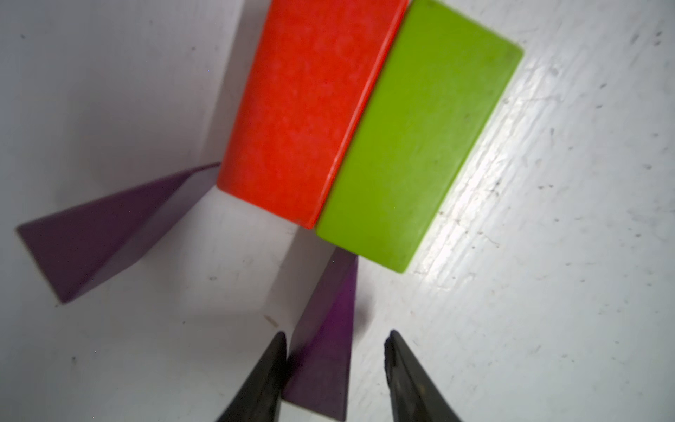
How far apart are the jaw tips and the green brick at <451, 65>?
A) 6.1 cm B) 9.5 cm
B)
